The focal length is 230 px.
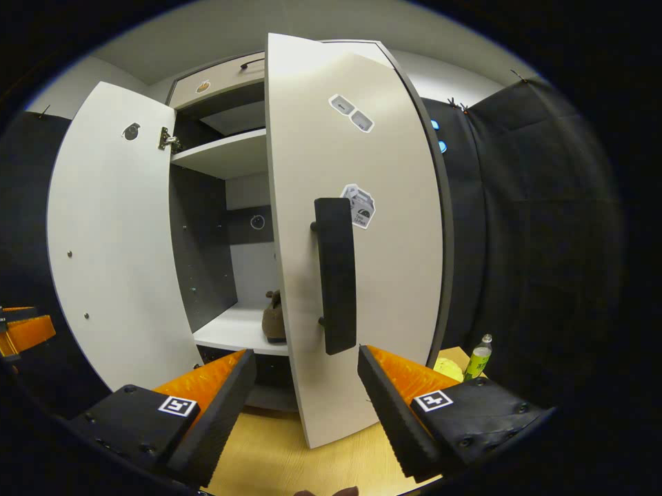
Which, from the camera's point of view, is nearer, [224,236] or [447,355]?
[224,236]

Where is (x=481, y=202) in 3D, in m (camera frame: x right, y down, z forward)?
(0.751, -0.255, 0.883)

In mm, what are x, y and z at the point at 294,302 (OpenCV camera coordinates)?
(-47, 82, 278)

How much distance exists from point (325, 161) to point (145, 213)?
0.309m

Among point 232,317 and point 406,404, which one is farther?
point 232,317

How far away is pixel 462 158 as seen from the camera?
0.867 m

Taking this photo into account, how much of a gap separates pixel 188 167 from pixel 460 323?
1309 mm

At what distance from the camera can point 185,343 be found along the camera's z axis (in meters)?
0.339

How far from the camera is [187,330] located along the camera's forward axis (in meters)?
0.357

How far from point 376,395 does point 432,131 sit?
391 mm

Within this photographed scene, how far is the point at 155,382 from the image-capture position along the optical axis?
0.219 m

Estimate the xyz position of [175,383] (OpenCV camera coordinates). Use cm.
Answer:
(-7.7, 8.0, 7.2)

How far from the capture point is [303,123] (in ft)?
0.862

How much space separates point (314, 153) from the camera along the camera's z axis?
0.269 meters

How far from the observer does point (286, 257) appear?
27.0 centimetres

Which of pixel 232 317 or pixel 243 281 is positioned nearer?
pixel 232 317

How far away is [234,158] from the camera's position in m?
0.422

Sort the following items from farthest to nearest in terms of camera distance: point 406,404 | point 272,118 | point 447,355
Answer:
point 447,355 > point 272,118 > point 406,404

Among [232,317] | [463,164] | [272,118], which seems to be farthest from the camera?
[463,164]

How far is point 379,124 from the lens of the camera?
0.281 meters

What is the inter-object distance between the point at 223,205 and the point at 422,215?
0.558 metres

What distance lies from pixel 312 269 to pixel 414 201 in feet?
0.595

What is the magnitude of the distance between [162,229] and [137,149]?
18.0 centimetres
